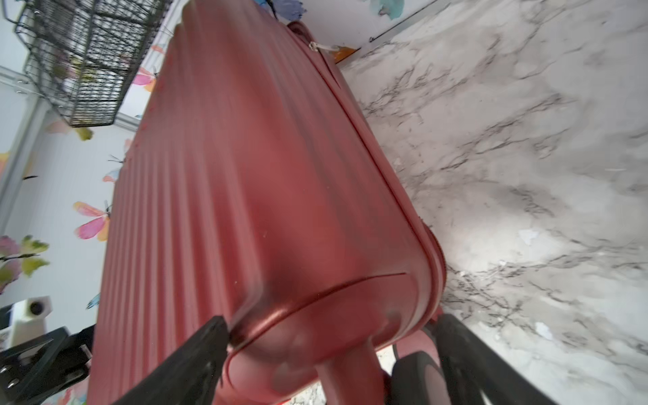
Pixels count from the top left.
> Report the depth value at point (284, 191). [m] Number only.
0.110
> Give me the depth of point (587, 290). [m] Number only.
0.188
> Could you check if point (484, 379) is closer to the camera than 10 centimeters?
Yep.
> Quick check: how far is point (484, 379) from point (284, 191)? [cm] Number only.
9.7
